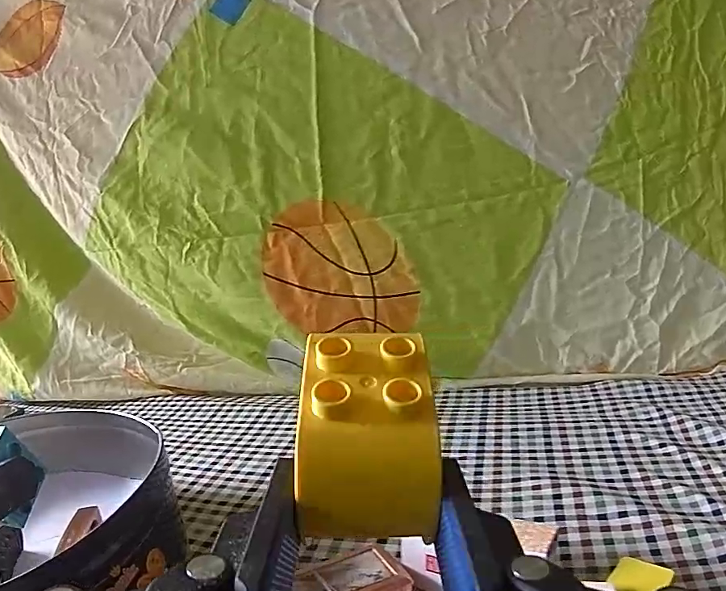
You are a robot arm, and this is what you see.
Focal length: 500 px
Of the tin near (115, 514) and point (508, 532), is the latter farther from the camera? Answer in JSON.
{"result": false}
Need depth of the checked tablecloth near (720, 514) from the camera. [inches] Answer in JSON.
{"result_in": 9.1}
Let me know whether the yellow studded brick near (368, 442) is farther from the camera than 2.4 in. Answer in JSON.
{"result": true}
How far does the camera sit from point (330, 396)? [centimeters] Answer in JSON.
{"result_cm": 11.1}
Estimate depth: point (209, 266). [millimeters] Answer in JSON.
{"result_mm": 506}
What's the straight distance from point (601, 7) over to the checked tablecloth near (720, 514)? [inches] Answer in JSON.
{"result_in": 18.4}
